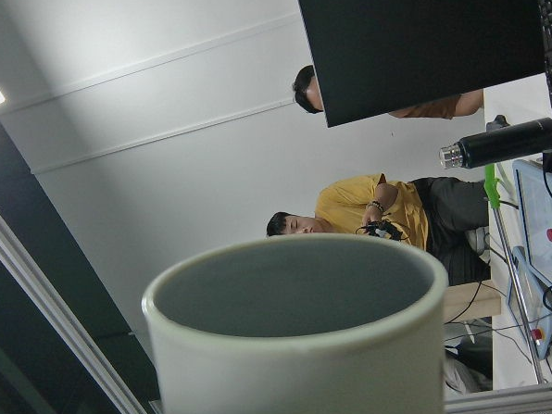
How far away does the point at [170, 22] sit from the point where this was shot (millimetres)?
2327 millimetres
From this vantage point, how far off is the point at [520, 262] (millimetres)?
1173 millimetres
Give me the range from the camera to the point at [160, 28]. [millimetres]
2340 millimetres
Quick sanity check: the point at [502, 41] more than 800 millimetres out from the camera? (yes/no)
no
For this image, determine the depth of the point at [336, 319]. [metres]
0.15 metres
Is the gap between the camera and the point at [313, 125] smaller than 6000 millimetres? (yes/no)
yes
